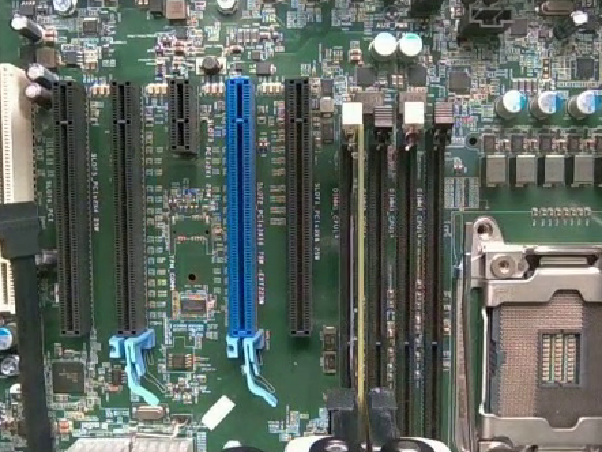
(1) Guess how far point 315,71 is from the lens. Answer in millimeters. No need to be exact. Just the number.
Solution: 195
(2) Depth reading at point 560,75 in millimeters? No need to be exact. Just the number.
Solution: 192
(3) What's the depth of point 14,361 in this frame in millimeters? No need to be exact. Just the number.
Solution: 201
